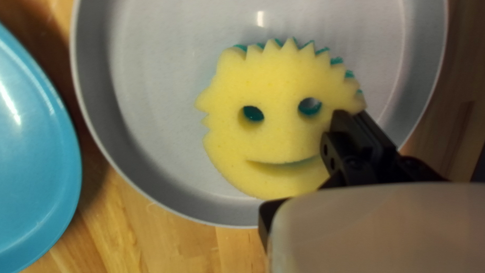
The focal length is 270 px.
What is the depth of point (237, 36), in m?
0.181
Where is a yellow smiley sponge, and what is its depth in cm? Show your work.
Pixel: (278, 136)
Edge pixels: (236, 188), (313, 41)
Size in pixels = √((313 − 236)² + (188 − 41)²) = 166 px
Real size ≈ 9.9 cm
Depth = focal length × real size ÷ size in pixels = 270 × 9.9 ÷ 166 = 16.1 cm
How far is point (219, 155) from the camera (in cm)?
16.7
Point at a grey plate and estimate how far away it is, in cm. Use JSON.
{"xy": [146, 91], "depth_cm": 18.4}
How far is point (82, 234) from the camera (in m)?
0.228
